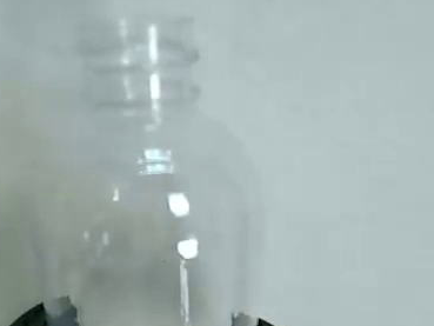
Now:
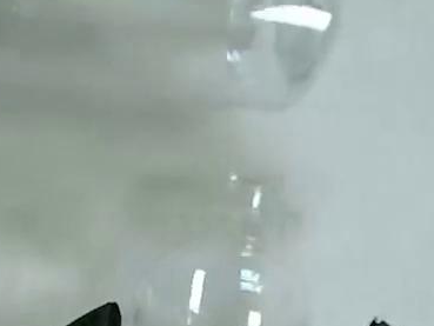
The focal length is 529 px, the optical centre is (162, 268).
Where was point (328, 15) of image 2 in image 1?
out of view
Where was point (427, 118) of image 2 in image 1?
out of view
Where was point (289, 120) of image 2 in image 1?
out of view
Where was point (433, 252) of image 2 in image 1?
out of view
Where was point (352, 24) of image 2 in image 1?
out of view
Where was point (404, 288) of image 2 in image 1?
[228, 10]
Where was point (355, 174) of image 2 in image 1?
out of view
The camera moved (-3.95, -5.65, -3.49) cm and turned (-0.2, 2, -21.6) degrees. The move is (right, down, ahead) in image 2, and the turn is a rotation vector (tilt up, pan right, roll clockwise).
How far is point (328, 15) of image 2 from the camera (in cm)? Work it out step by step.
Same point in image 1: out of view, so can't triangulate
Estimated depth ≈ 13.3 cm
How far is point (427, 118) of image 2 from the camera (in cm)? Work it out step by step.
Same point in image 1: out of view, so can't triangulate
Estimated depth ≈ 14.3 cm
